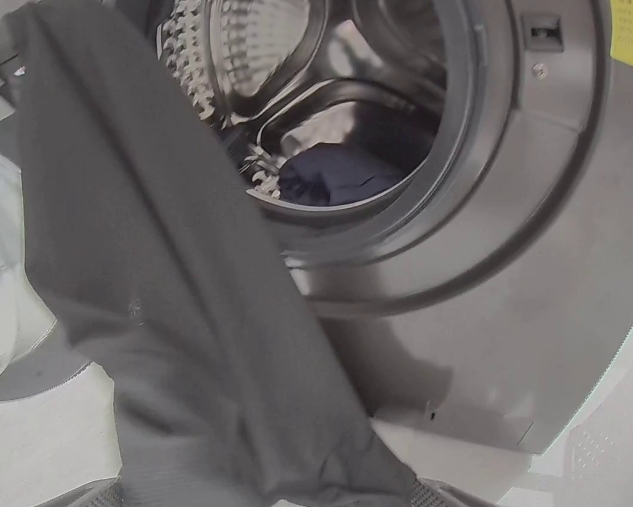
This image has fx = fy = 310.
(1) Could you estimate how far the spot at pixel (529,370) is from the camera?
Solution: around 24.1 centimeters
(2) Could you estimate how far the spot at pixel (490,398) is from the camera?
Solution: around 28.3 centimeters
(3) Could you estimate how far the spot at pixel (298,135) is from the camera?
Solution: around 54.8 centimeters
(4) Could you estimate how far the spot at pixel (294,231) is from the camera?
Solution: around 33.2 centimeters
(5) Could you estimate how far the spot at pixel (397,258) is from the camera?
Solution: around 25.5 centimeters
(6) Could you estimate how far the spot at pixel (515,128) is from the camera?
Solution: around 17.1 centimeters
